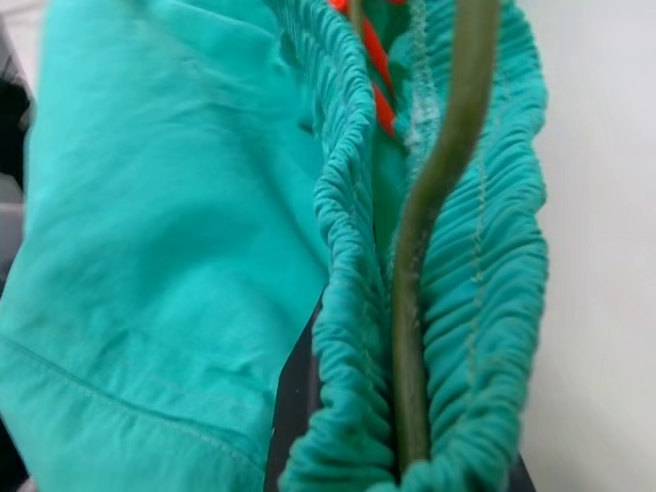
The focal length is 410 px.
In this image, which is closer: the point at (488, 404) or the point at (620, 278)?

point at (488, 404)

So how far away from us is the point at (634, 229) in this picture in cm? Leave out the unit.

15.9

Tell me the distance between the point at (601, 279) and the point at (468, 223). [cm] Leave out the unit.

12.1

